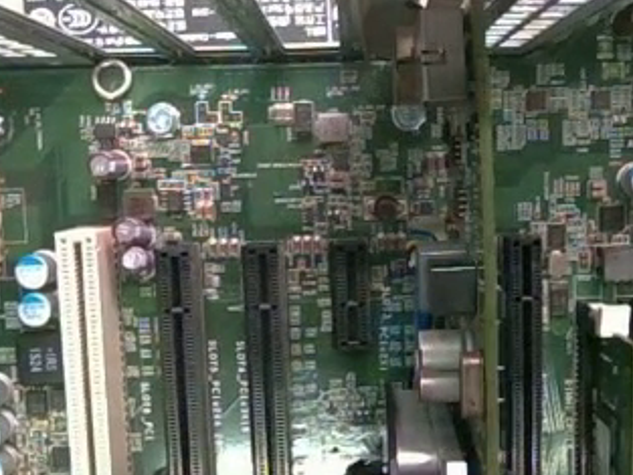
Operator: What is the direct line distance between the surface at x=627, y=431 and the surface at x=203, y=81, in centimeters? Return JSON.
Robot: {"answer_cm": 12.5}
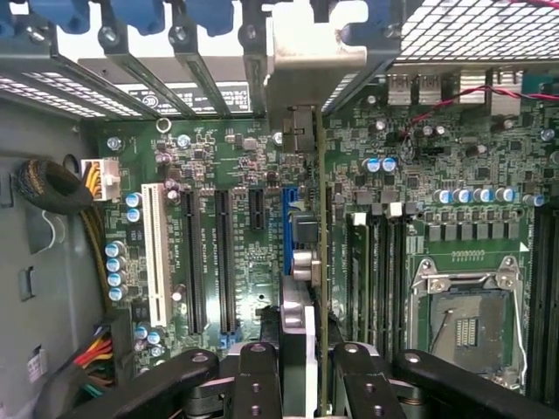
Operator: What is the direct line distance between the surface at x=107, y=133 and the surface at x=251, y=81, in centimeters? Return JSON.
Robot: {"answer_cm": 11.4}
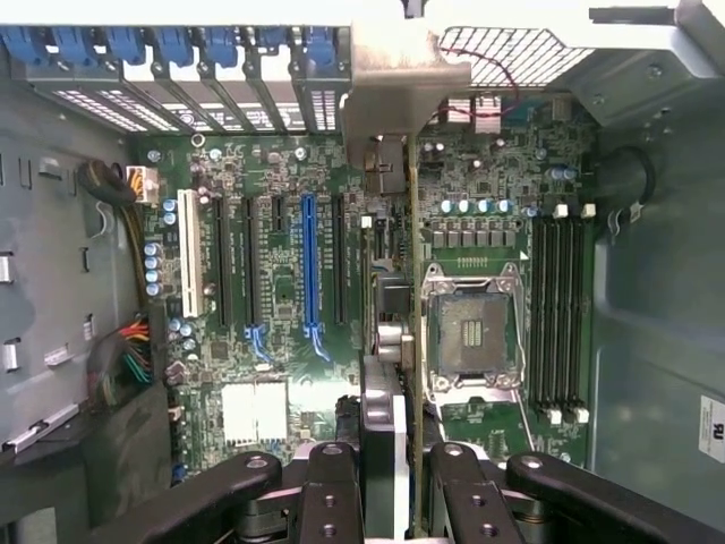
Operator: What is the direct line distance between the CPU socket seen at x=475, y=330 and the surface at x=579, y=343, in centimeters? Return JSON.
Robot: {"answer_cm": 7.9}
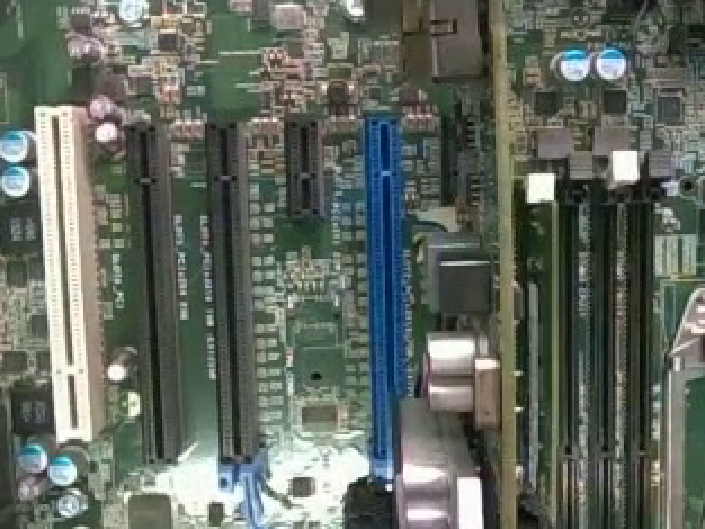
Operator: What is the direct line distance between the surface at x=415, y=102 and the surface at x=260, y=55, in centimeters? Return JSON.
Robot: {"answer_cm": 4.3}
